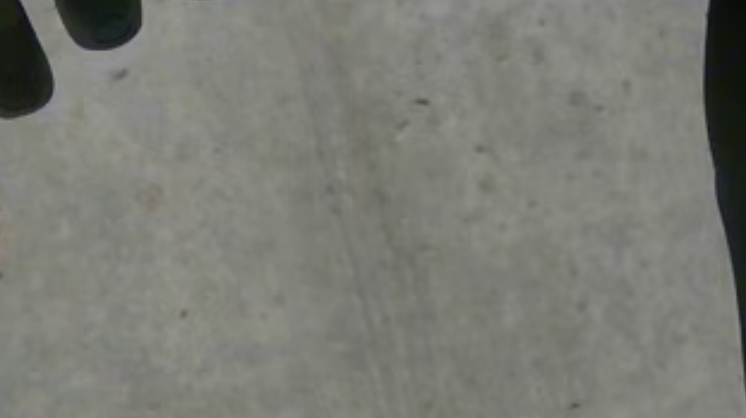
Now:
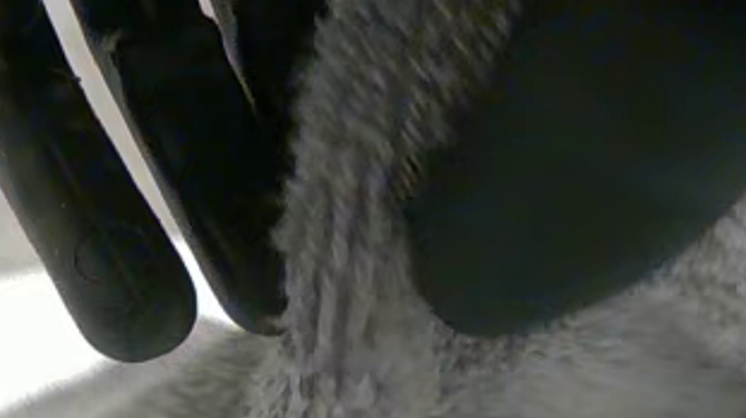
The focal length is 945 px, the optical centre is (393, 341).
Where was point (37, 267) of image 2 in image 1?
out of view
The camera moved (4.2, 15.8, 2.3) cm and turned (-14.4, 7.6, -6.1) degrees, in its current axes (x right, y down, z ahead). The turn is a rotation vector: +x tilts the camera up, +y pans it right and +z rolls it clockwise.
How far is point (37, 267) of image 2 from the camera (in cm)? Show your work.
Same point in image 1: out of view, so can't triangulate
Depth by eye ≈ 68.0 cm
